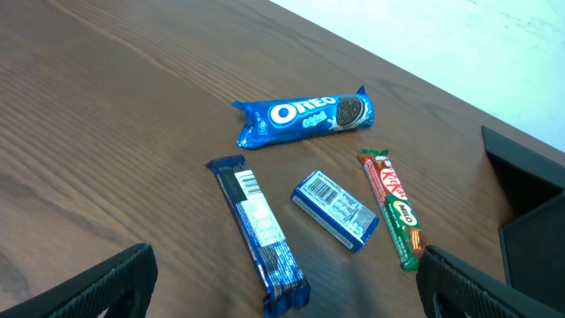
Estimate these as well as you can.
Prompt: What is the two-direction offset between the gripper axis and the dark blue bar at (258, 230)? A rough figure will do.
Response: 21 mm to the left, then 76 mm down

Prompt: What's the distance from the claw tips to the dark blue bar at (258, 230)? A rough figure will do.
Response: 132 mm

